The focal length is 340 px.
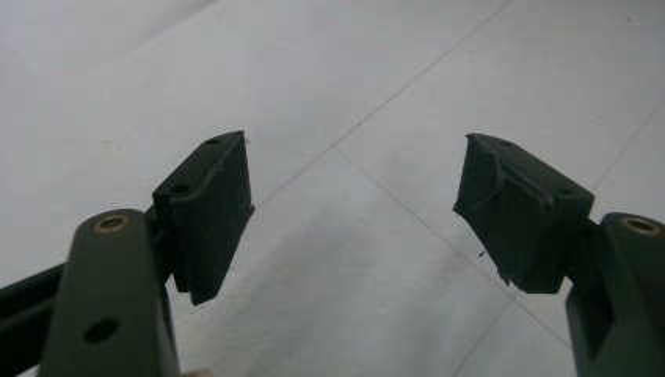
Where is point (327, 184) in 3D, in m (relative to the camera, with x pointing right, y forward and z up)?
(-0.002, 0.145, 0.002)

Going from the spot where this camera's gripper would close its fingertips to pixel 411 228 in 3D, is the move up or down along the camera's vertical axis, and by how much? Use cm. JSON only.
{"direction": "down", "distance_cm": 2.0}

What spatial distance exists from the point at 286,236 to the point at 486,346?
0.265ft

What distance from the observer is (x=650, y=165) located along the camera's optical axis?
14.4 cm

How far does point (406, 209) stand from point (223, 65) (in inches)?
4.79

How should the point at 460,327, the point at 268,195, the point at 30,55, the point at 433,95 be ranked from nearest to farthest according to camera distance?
the point at 460,327 < the point at 268,195 < the point at 433,95 < the point at 30,55

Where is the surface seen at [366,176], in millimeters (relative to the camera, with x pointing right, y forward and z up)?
(14, 146, 5)

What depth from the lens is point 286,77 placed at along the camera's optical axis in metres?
0.174

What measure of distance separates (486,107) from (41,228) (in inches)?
7.92

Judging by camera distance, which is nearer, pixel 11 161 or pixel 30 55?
pixel 11 161

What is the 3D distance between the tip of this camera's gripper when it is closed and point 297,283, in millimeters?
47

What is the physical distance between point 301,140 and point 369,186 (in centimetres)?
3.8

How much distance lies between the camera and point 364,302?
0.122 m

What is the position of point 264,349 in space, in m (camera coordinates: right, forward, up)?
(-0.023, 0.115, -0.055)

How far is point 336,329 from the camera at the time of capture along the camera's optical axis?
11.8 centimetres

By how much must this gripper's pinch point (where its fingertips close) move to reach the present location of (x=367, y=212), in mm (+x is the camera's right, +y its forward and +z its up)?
(9, 30, -14)

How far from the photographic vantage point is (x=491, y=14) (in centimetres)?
19.2

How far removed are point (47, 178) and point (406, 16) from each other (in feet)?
0.646

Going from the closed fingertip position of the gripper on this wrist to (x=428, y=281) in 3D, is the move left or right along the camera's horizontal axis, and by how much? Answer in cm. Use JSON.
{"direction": "right", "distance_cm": 3.1}

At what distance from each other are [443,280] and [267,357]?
0.068 meters

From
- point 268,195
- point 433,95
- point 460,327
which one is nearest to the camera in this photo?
point 460,327

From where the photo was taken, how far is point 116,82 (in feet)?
0.575

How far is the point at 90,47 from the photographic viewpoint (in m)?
0.188

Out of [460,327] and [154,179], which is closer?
[460,327]

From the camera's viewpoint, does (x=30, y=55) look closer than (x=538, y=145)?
No

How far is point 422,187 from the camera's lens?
14.3 cm

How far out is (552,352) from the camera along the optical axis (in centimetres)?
11.2
